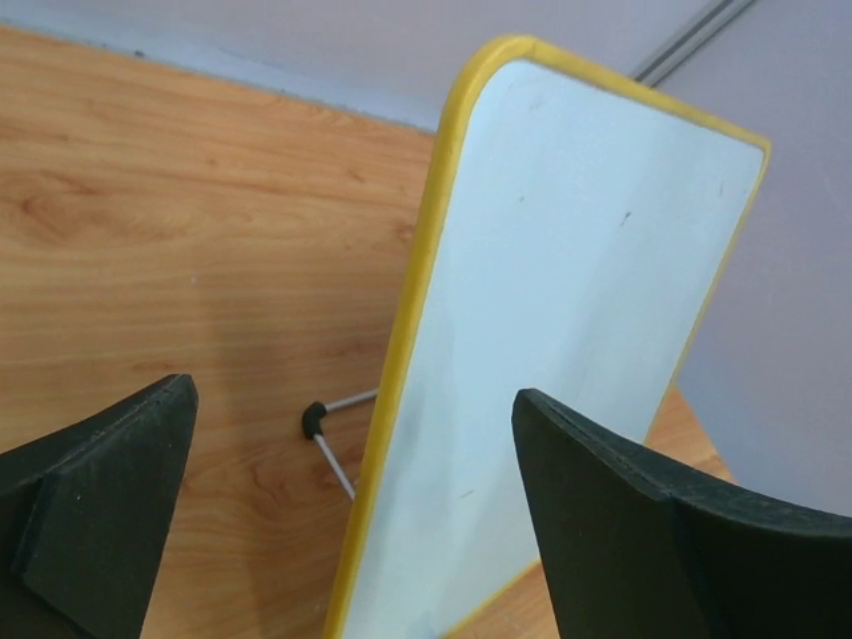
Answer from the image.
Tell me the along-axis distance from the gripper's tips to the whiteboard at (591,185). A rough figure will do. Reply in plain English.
10 cm or so.
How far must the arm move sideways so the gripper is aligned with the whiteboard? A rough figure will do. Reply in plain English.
That's 9 cm to the right.
